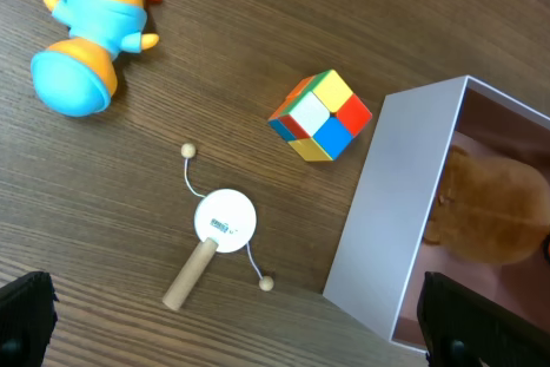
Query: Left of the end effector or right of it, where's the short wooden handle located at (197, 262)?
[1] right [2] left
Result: 2
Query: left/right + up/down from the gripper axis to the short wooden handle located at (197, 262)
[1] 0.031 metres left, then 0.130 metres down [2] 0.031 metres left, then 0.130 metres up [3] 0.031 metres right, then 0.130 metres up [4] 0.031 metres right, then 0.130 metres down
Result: 1
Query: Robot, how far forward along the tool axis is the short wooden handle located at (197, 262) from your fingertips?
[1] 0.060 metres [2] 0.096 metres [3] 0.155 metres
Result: 3
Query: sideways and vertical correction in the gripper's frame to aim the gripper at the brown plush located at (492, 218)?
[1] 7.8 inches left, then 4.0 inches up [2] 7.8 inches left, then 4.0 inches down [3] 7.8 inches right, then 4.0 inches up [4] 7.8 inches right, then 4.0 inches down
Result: 4
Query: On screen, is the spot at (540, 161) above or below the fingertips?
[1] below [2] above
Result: 2
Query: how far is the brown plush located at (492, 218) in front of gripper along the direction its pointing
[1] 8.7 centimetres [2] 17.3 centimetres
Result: 2
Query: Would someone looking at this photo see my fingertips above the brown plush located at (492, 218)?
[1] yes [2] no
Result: 2
